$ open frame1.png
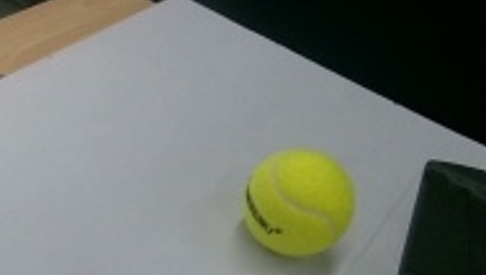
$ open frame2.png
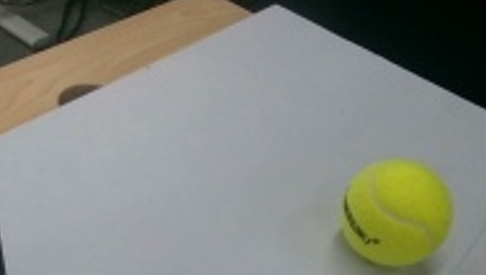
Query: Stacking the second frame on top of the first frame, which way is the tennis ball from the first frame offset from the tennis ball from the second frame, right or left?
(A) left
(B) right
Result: A
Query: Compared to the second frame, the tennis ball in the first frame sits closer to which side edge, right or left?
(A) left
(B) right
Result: A
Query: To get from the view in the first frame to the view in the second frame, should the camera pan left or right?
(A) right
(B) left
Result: B
